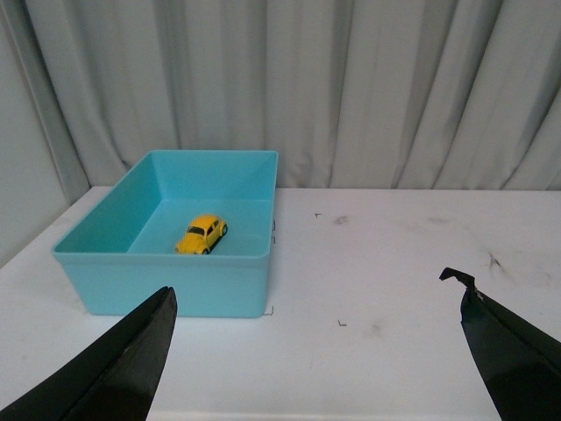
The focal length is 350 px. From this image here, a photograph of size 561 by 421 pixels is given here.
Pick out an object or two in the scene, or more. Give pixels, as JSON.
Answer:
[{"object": "turquoise plastic bin", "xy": [105, 279]}]

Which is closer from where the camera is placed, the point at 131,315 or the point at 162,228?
the point at 131,315

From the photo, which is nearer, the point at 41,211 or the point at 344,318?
the point at 344,318

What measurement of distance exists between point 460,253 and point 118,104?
2.046 feet

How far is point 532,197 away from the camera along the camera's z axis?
727 mm

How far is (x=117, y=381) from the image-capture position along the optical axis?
0.07 metres

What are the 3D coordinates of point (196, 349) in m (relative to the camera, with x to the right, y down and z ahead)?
(-0.093, 0.149, 0.387)

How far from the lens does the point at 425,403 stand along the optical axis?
1.117 feet

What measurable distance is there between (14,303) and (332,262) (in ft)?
1.40

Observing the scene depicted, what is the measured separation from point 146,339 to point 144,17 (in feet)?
1.88

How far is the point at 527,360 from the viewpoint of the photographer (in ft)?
0.25

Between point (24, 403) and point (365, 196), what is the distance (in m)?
0.69

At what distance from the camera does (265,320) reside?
0.42m

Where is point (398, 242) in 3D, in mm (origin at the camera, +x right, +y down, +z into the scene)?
(194, 44, 574)

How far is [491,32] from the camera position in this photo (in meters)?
0.55

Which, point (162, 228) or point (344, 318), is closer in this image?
point (344, 318)

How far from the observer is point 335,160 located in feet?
2.13

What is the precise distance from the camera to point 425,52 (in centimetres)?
55.6
